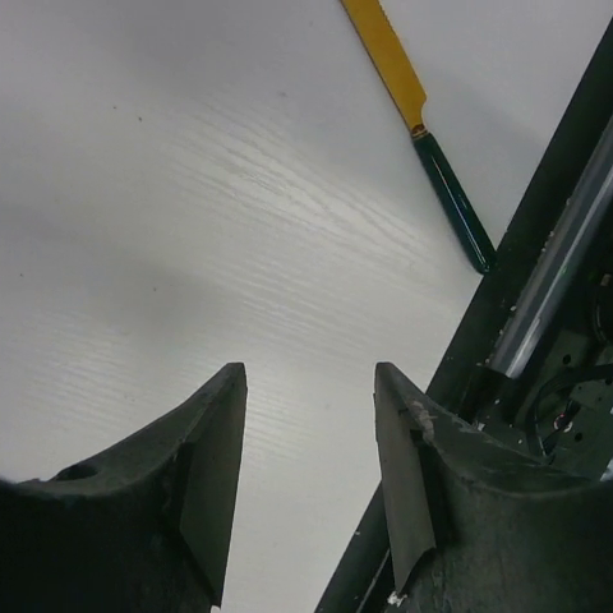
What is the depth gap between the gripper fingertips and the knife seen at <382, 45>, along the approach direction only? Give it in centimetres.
Roughly 15.0 centimetres ahead of the tips.
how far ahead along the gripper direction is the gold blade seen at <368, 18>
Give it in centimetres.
15.5 centimetres more.
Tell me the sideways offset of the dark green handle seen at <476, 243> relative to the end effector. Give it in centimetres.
8.6 centimetres right, more or less.
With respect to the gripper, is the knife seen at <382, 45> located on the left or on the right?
Hmm, right.
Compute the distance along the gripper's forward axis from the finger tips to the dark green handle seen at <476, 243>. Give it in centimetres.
Around 10.6 centimetres forward.
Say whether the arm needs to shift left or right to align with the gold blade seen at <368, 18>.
That's right.
